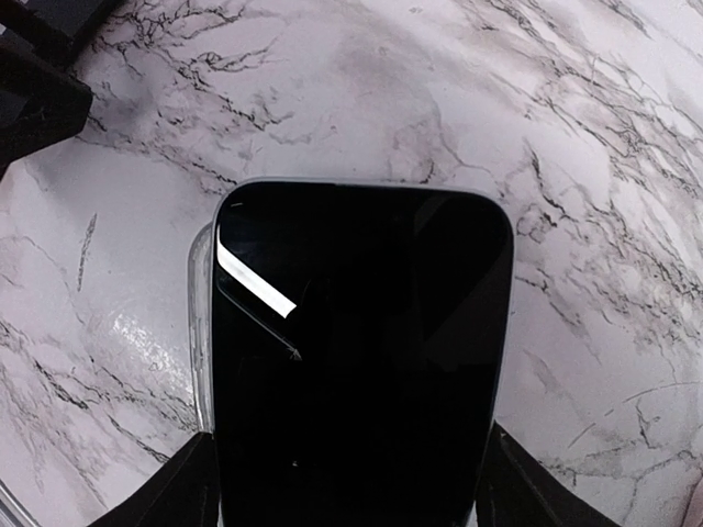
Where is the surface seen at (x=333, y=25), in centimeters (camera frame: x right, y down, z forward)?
(-0.4, -9.2, 12.9)

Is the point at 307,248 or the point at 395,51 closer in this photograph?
the point at 307,248

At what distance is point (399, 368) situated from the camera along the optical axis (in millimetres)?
94

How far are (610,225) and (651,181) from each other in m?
0.038

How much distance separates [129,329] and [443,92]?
13.9cm

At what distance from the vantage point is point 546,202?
12.3 centimetres

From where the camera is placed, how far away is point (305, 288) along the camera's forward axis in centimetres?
9.4

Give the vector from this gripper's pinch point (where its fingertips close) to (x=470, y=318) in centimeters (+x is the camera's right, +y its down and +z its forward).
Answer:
(3.2, -3.7, 0.1)

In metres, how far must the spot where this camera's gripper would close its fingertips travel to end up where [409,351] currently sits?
0.033

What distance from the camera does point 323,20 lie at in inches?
5.09

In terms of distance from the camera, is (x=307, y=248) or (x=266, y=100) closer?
(x=307, y=248)

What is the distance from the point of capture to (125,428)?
10.9cm

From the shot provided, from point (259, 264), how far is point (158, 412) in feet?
0.221

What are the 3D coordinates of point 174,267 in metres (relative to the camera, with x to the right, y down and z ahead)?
(-0.056, 0.002, 0.117)

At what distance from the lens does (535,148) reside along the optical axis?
0.410ft

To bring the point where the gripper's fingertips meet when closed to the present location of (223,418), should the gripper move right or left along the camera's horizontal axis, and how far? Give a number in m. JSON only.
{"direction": "left", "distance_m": 0.033}

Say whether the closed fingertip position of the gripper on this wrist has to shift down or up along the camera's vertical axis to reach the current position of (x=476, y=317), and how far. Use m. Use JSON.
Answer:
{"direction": "up", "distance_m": 0.037}

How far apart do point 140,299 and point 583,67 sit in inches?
8.03

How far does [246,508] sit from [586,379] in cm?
12.4

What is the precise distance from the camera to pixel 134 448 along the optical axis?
0.356 feet

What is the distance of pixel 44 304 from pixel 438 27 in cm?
19.0

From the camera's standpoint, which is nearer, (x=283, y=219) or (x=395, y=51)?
(x=283, y=219)

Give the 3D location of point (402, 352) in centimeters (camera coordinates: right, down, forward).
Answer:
(1.5, 2.4, 9.4)

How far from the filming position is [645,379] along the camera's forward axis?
11.6 cm

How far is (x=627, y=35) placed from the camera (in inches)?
5.36
